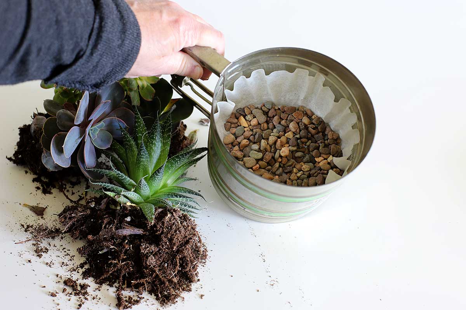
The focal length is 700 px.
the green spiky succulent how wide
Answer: roughly 87 mm
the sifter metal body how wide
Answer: roughly 141 mm
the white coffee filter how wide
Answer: roughly 117 mm
